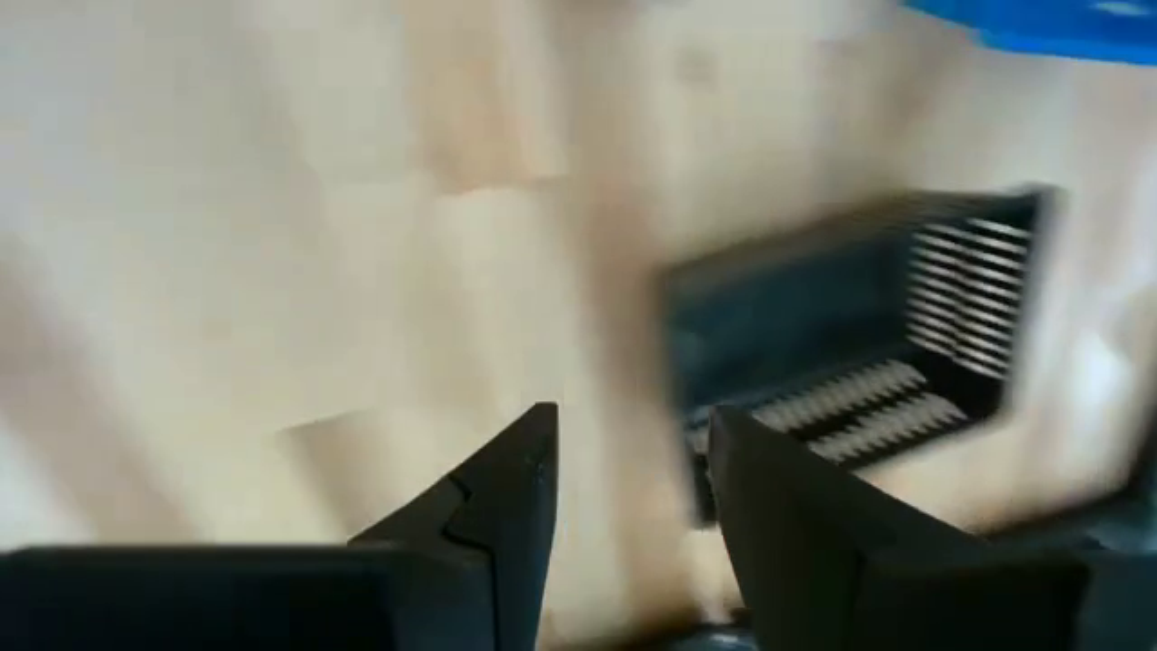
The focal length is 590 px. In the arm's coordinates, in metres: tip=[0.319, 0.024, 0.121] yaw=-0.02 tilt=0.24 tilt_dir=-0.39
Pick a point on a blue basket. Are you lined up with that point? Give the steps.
Blue basket: pixel (1103, 29)
Going straight down, the gripper lands at: (529, 233)
Gap right in the picture ≈ 0.172 m
Gap up in the picture ≈ 0.069 m
Picture right, in the arm's axes = (cos(yaw), sin(yaw)) = (cos(-0.02), sin(-0.02)) = (1.000, -0.020)
Picture up, in the arm's axes = (-sin(yaw), cos(yaw)) = (0.020, 1.000)
Move = gap right · picture right + gap up · picture up = 0.172 · (1.000, -0.020) + 0.069 · (0.020, 1.000) = (0.173, 0.066) m
Target = tip + move = (0.319, 0.024) + (0.173, 0.066) = (0.492, 0.090) m
Length of the move = √(0.173² + 0.066²) = 0.185 m
Lined up (within 0.02 m)? 0.185 ≥ 0.02, so no
